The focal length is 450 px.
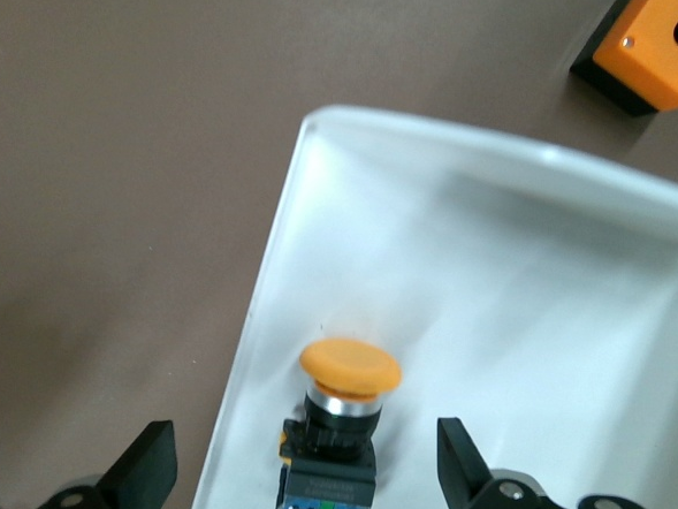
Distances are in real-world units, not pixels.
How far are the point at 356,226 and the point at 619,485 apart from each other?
0.550 feet

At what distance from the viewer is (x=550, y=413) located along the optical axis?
200 millimetres

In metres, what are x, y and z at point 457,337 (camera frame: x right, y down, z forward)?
(0.050, 0.036, 0.189)

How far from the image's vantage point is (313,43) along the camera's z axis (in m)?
0.374

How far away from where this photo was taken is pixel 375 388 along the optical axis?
16.0 centimetres

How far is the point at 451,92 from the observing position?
385 millimetres

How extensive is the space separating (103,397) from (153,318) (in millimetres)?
90

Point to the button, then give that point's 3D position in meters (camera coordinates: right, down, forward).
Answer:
(349,402), at (0.004, 0.053, 0.159)

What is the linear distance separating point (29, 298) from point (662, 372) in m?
0.454

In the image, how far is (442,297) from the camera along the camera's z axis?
0.608ft

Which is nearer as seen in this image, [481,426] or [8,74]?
[481,426]

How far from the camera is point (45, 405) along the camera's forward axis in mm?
397

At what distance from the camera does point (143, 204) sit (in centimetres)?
38.0

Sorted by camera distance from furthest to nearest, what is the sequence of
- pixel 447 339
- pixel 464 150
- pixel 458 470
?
1. pixel 447 339
2. pixel 464 150
3. pixel 458 470

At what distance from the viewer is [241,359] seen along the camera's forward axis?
7.05 inches

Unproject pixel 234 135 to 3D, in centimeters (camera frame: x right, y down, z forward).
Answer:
(-8.9, -10.1, 37.9)

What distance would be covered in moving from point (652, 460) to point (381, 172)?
0.560ft

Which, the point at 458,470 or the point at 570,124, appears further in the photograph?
the point at 570,124
